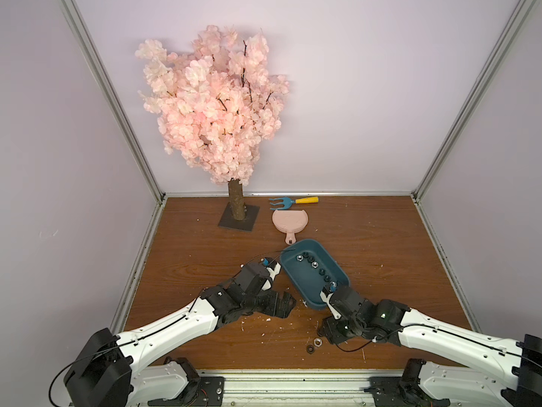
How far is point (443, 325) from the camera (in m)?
0.508
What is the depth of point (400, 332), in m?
0.531
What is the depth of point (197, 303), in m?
0.560
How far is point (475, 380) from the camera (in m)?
0.529
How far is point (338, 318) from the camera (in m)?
0.713
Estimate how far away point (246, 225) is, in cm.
113.2
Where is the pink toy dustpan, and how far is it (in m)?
(290, 222), 1.133 m
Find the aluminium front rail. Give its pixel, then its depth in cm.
(242, 391), 76.5 cm
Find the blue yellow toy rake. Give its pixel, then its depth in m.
(285, 203), 1.192 m
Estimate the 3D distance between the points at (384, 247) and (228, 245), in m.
0.607
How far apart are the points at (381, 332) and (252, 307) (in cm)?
29.4
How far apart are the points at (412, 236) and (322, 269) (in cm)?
41.0
